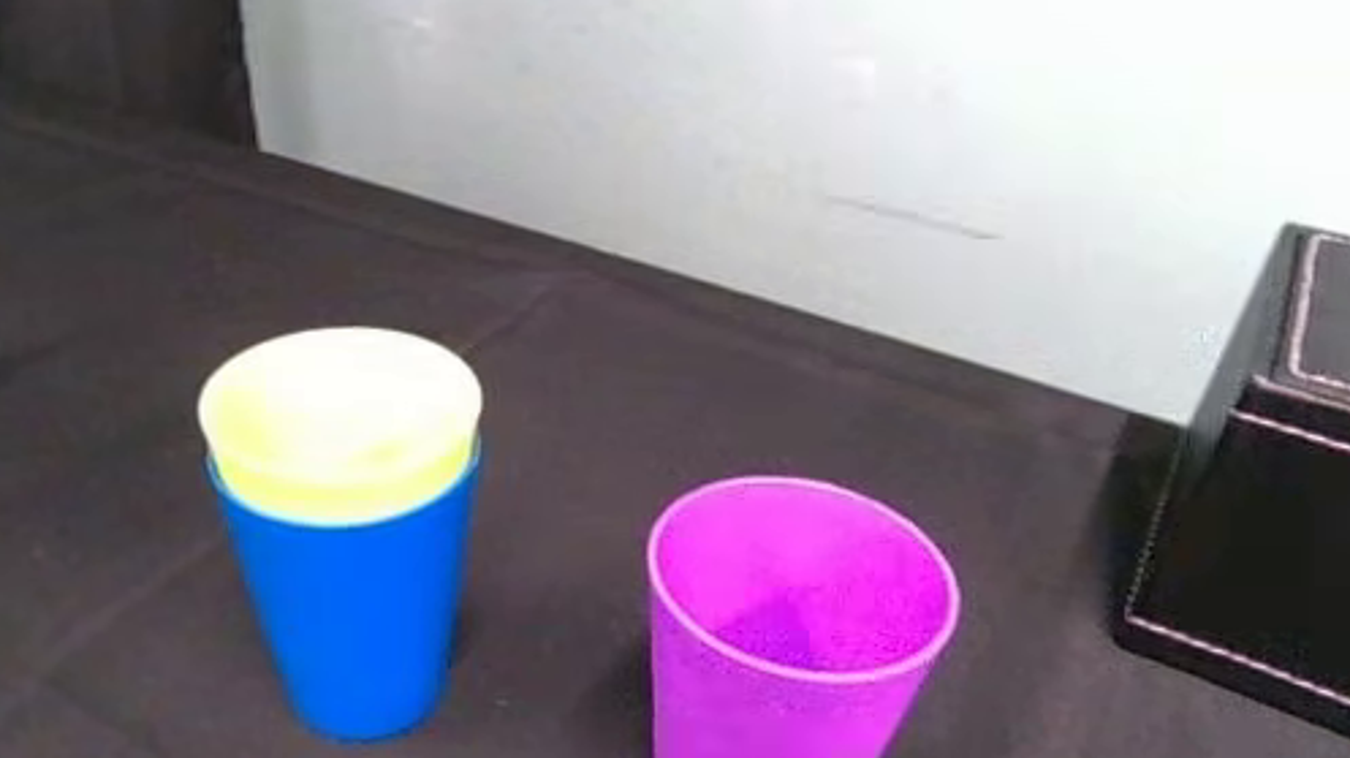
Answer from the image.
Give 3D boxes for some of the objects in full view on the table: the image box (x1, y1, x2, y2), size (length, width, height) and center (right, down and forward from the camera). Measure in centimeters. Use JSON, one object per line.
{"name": "blue plastic cup", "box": [209, 448, 481, 742], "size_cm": [5.8, 1.9, 7.6], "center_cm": [-7.6, 6.2, 25.0]}

